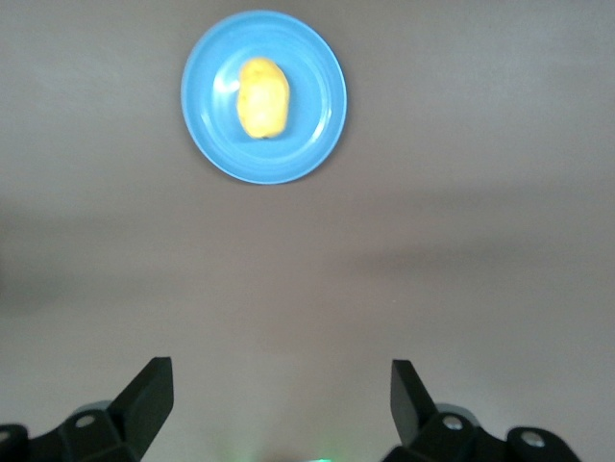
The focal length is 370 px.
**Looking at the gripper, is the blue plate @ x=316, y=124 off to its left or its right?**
right

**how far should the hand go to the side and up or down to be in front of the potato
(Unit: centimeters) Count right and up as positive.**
[-4.0, 18.1]

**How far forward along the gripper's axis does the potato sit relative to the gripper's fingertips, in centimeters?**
27.8

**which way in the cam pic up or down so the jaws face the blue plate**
up

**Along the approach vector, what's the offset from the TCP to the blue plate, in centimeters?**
32.9

